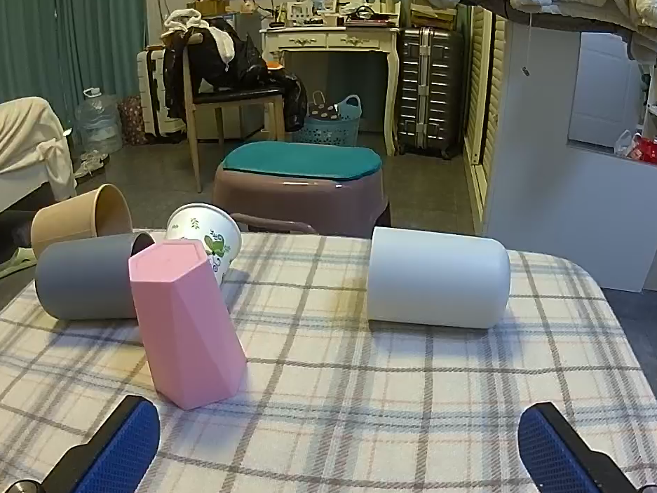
[request] How big is the white cup along its longest side? I need it in millimeters. Number only.
[reply] 103
[request] how wide the white cup is? I need it in millimeters. Number only.
[reply] 69
[request] Need depth of the white cup from the camera. I need it in millimeters. Number only.
[reply] 299
